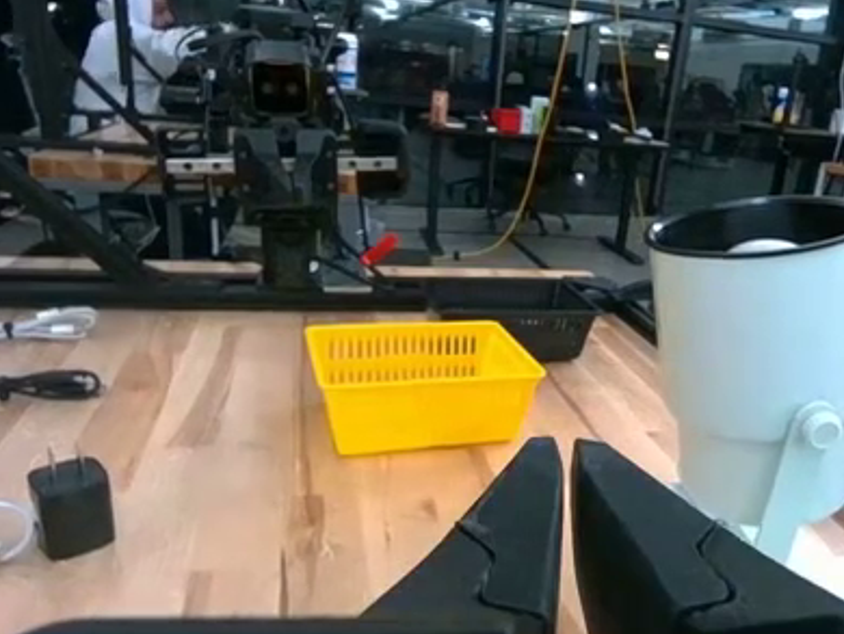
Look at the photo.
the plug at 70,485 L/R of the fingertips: left
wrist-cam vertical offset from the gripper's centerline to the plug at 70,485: 125 mm down
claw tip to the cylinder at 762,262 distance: 221 mm
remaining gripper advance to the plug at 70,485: 203 mm
